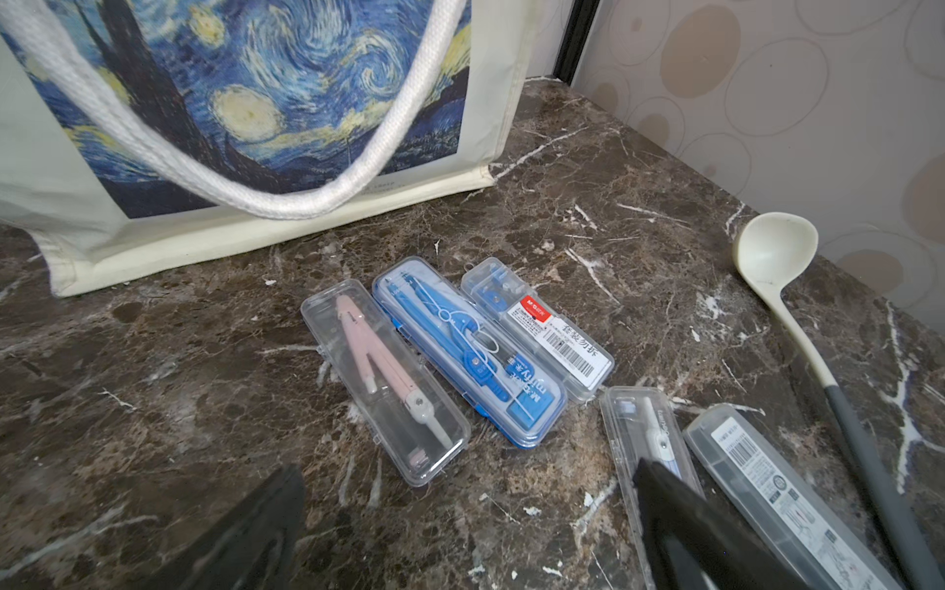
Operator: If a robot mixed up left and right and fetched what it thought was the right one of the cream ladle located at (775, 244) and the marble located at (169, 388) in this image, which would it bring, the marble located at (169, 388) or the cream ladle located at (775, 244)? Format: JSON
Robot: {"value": "the marble"}
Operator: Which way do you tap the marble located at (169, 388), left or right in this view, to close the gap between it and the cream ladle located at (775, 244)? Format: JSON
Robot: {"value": "right"}
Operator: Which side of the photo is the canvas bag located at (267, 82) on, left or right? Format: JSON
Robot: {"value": "left"}
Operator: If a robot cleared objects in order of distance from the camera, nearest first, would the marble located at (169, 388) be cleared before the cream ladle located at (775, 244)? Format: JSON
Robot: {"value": "yes"}
